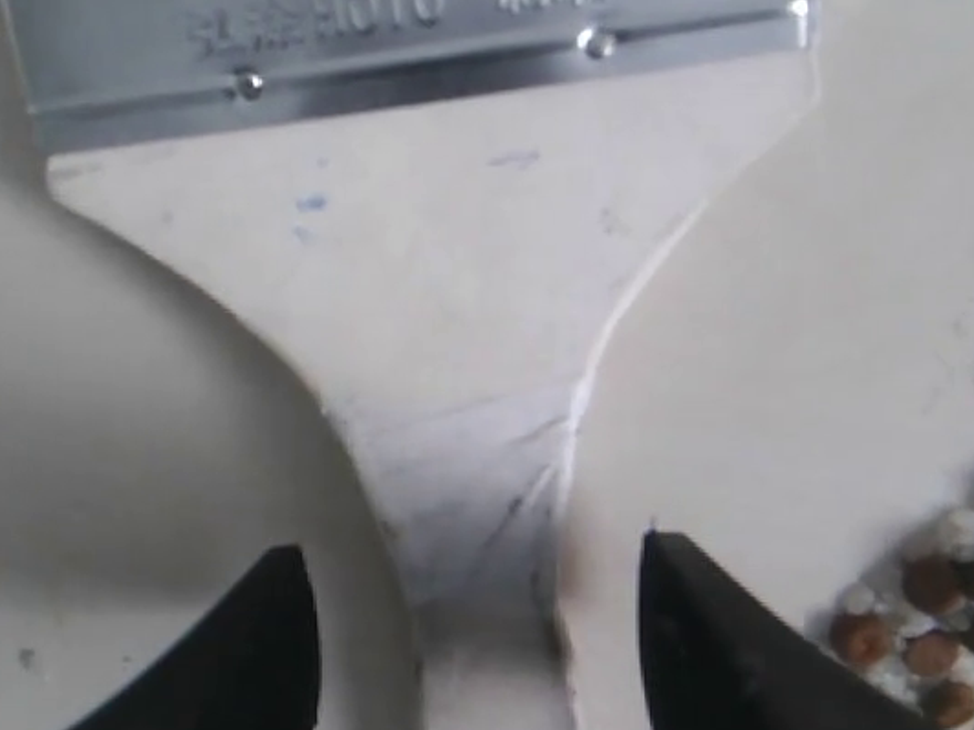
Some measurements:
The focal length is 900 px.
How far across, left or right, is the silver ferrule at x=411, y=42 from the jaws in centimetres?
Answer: left 0.8 cm
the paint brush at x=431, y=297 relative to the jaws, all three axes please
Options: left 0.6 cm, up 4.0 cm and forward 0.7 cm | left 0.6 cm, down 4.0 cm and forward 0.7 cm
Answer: left 0.6 cm, up 4.0 cm and forward 0.7 cm
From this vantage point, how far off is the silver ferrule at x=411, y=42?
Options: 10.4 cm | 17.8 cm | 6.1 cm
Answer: 10.4 cm
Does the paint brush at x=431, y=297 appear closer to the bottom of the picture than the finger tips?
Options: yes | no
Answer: no
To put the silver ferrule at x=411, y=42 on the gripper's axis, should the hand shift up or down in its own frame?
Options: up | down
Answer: up
